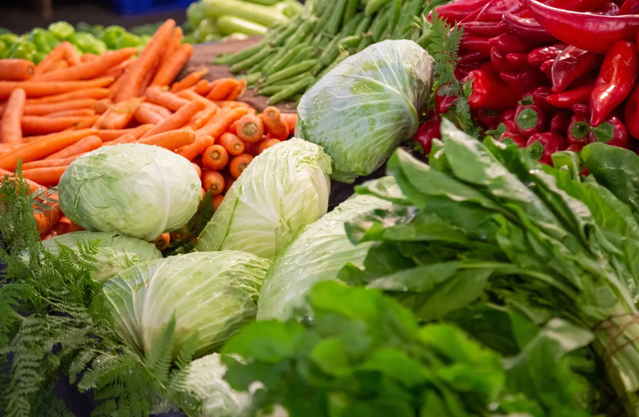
I want to know how far the cabbage near x=186, y=297 is from the red chili pepper near x=527, y=28.
1: 0.341 meters 2: 0.668 meters 3: 1.311 meters
=> 2: 0.668 meters
I want to know how far the spot at x=331, y=94 is from the spot at x=210, y=300.
1: 0.484 meters 2: 0.345 meters 3: 0.246 meters
=> 1: 0.484 meters
I want to know how far the spot at x=573, y=90 is from the spot at x=131, y=281.
1: 0.381 meters 2: 1.370 meters 3: 2.598 meters 4: 0.723 meters
=> 4: 0.723 meters
distance camera the red chili pepper near x=527, y=28
1: 2.186 meters 2: 0.307 meters 3: 0.590 meters 4: 1.136 meters
=> 4: 1.136 meters
Which lies at a shorter distance from the camera: the spot at x=131, y=281 or the spot at x=331, y=94?
1: the spot at x=131, y=281 2: the spot at x=331, y=94
=> 1: the spot at x=131, y=281
What's the camera's distance to the cabbage near x=186, y=297?
1: 2.187 meters 2: 1.047 meters 3: 9.543 meters 4: 4.569 meters
=> 2: 1.047 meters
